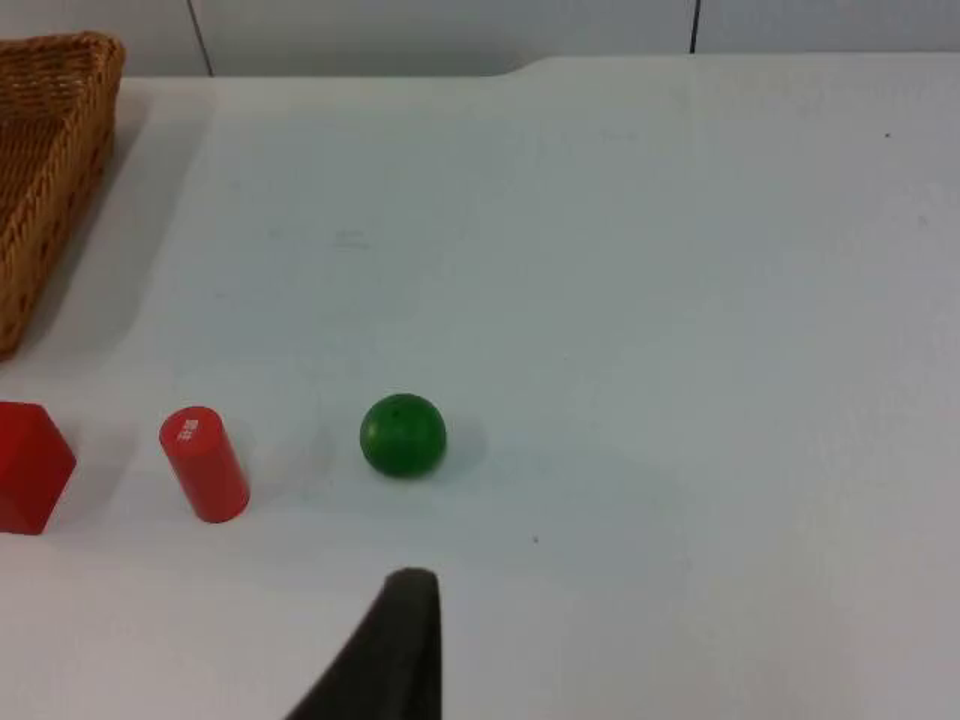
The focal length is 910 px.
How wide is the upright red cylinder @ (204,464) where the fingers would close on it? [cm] about 2.8cm
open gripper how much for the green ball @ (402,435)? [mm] about 43mm
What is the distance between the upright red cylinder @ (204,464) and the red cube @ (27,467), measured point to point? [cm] about 9.4cm
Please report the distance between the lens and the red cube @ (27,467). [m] about 0.446m
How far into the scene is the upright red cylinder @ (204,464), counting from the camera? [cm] about 42.4cm
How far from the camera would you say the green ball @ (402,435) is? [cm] about 44.4cm
